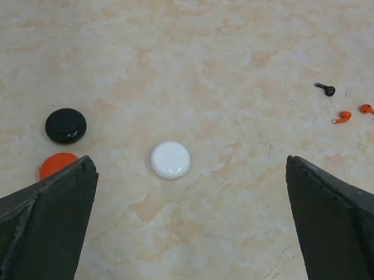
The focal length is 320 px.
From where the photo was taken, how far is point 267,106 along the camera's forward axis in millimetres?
485

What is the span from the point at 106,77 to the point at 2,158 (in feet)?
0.568

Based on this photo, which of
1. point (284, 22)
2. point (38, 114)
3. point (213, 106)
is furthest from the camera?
point (284, 22)

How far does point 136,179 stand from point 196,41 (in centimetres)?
26.2

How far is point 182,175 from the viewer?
0.403 m

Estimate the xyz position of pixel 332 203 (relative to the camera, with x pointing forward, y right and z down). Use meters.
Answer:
(0.100, 0.045, 0.020)

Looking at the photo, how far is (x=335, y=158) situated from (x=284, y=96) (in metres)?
0.119

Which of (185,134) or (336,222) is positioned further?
(185,134)

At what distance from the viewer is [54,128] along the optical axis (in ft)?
1.293

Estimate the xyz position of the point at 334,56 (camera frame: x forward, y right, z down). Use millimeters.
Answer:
(564, 263, -149)

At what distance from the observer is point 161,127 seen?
43.9 centimetres

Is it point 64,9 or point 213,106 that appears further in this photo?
point 64,9

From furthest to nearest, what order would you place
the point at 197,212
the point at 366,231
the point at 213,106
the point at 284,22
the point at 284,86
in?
the point at 284,22, the point at 284,86, the point at 213,106, the point at 197,212, the point at 366,231

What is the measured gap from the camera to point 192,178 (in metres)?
0.409

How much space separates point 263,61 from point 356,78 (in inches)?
6.56

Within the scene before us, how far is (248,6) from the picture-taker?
0.599 m

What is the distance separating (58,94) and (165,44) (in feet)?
0.604

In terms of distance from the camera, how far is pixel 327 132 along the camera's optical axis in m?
0.476

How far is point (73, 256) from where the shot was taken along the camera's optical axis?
0.126m

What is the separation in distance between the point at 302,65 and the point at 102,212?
0.396m

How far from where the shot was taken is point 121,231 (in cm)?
36.5

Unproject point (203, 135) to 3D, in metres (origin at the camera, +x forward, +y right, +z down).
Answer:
(0.443, 0.022, -0.007)

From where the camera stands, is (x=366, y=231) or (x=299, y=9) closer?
(x=366, y=231)
